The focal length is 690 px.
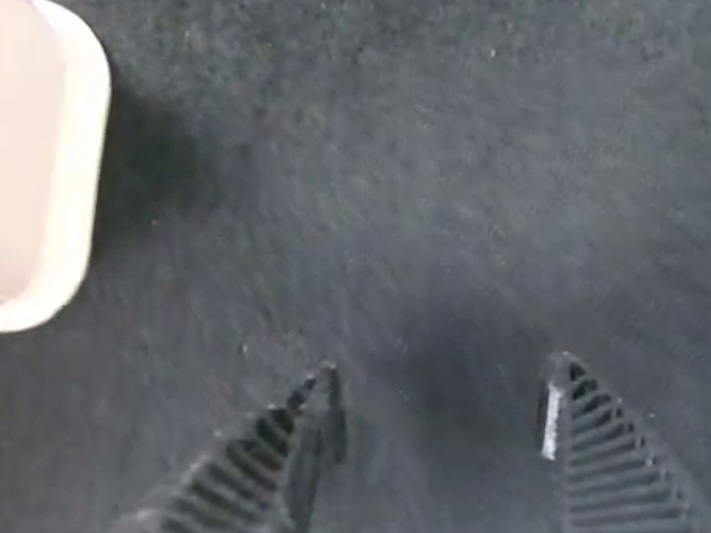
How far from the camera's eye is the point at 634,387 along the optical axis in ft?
0.509

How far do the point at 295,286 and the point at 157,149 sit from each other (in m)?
0.046

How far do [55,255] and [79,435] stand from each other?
0.138 ft

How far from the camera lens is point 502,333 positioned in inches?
6.23

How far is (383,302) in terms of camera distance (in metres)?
0.161

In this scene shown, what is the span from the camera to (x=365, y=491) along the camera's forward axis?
0.158m

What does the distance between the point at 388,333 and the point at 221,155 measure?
0.057 metres

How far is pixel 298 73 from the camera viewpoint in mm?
166

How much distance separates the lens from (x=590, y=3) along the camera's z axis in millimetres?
162

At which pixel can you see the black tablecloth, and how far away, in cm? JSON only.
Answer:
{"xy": [600, 123], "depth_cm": 16.0}

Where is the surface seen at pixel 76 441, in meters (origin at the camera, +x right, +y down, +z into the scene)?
(-0.065, 0.041, 0.164)

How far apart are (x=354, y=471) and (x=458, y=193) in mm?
69

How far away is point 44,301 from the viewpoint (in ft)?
0.526

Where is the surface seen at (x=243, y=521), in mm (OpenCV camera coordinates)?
(-15, 35, 94)

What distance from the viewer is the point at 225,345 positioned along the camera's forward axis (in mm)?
163
